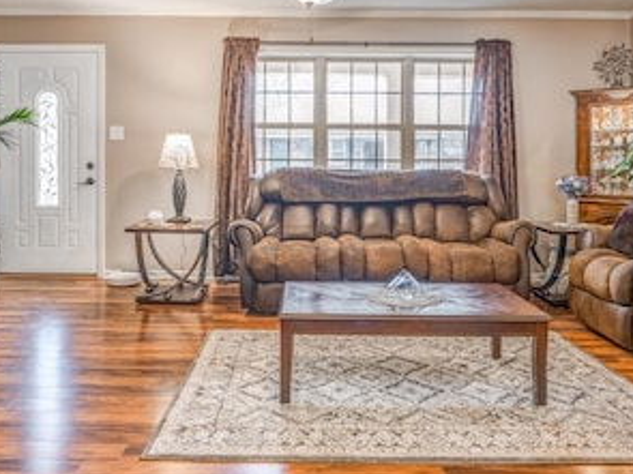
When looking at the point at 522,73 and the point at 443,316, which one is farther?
the point at 522,73

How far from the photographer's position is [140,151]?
567cm

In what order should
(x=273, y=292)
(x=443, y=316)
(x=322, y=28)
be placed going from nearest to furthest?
(x=443, y=316) → (x=273, y=292) → (x=322, y=28)

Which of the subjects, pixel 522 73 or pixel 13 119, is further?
pixel 522 73

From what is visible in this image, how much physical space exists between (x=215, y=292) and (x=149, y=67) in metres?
2.11

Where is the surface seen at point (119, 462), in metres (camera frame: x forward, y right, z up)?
(2.38, -0.71, -0.80)

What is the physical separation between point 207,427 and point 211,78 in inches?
145

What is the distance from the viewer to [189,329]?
165 inches

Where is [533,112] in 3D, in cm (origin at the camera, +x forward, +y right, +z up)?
(567, 193, 113)

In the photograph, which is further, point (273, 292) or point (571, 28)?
point (571, 28)

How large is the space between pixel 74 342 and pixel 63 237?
7.01ft

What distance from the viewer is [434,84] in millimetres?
5722

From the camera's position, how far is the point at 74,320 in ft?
14.2

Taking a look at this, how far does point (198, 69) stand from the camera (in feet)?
18.3

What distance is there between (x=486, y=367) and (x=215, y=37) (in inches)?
146

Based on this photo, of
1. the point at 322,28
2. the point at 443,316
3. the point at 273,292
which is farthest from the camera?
the point at 322,28

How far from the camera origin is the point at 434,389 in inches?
123

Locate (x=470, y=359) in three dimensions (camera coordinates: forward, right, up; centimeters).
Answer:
(356, 83, -64)

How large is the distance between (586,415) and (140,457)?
6.02ft

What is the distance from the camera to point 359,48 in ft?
18.3

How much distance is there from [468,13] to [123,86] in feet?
10.4

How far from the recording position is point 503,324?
2832mm
